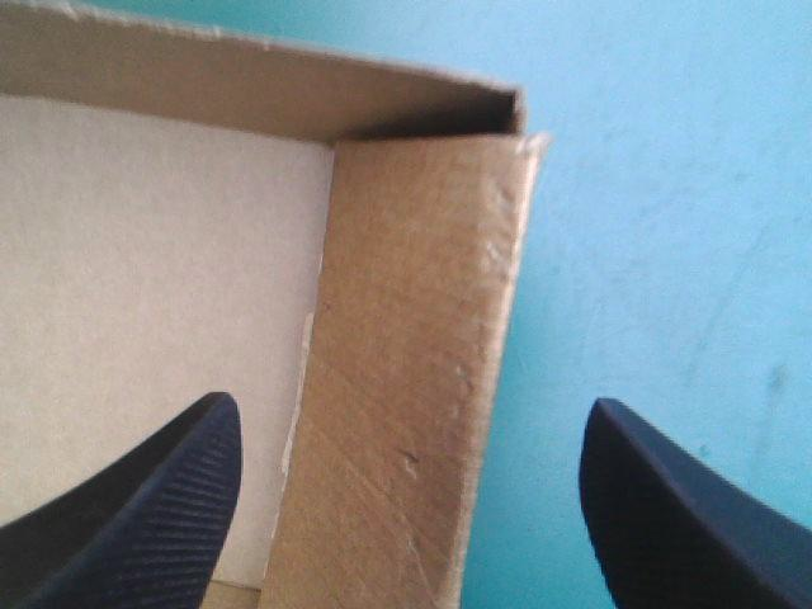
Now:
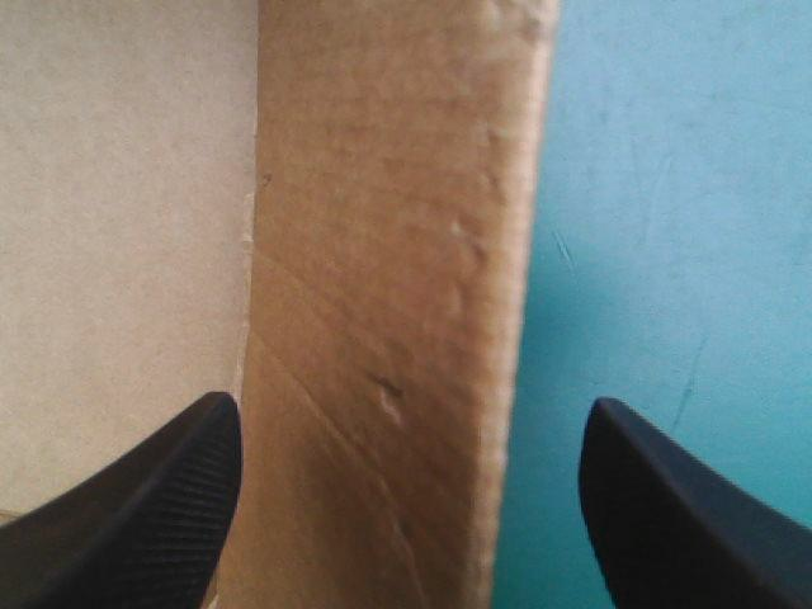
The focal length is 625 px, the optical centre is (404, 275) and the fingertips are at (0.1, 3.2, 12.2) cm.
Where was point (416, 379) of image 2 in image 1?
[428, 452]
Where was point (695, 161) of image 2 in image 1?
[619, 307]
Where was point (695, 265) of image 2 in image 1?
[615, 382]
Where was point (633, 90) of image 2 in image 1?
[578, 253]
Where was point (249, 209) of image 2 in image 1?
[308, 324]
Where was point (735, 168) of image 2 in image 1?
[646, 314]
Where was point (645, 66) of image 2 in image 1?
[587, 236]
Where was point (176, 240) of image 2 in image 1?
[239, 339]
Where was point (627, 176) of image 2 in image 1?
[570, 314]
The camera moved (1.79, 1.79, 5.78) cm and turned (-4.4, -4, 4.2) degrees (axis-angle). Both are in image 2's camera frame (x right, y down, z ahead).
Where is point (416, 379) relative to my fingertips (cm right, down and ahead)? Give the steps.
Match in image 1: (428, 452)
Lens distortion: small
Without the rotation = (428, 452) rotated by (4.4, 4, -4.2) degrees = (482, 398)
Shift in x = 482 - 416 = 66 px
Pixels from centre = 482 - 404 = 78 px
Depth = (focal length · move right - pixels from centre · move ahead) / shift = (625 · 1.79 - 78 · 5.78) / 66 = (1118.75 - 450.84) / 66 = 667.91 / 66 = 10.1 cm
Right of the camera = (x - centre x) · depth / focal length = (416 - 404) · 10.1 / 625 = 0.2 cm
Down from the camera = (y - centre y) · depth / focal length = (379 - 275) · 10.1 / 625 = 1.7 cm
From the fingertips = (right, down, depth) - fingertips = (0.2, 1.7, 10.1) - (0.1, 3.2, 12.2) = (0.1, -1.5, -2.1) cm
If I closed now, would that point be between the fingertips? no
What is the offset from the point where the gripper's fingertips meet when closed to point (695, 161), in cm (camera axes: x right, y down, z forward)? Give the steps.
Match in image 1: (619, 307)
Lens distortion: small
Without the rotation = (619, 307) rotated by (4.4, 4, -4.2) degrees = (669, 241)
Shift in y = 241 - 161 = 80 px
Pixels from centre = 241 - 275 = -34 px
Depth = (focal length · move down - pixels from centre · move ahead) / shift = (625 · 1.79 - (-34) · 5.78) / 80 = (1118.75 - (-196.52)) / 80 = 1315.27 / 80 = 16.4 cm
Right of the camera = (x - centre x) · depth / focal length = (695 - 404) · 16.4 / 625 = 7.6 cm
Down from the camera = (y - centre y) · depth / focal length = (161 - 275) · 16.4 / 625 = -3.0 cm
From the fingertips = (right, down, depth) - fingertips = (7.6, -3.0, 16.4) - (0.1, 3.2, 12.2) = (7.5, -6.2, 4.2) cm
If I closed now, would that point be between the fingertips? no
